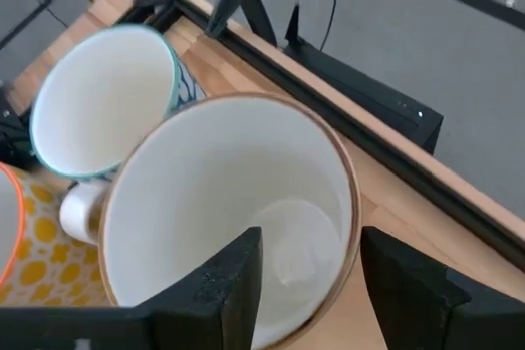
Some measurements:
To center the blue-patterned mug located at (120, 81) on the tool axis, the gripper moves 10 cm to the left and 5 cm up.
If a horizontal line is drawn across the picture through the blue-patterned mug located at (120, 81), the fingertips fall below it.
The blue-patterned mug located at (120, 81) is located 14 cm from the end effector's fingertips.
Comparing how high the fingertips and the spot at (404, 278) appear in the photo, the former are higher.
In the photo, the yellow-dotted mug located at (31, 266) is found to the left of the gripper.
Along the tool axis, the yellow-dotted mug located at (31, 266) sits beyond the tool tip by 3 cm.
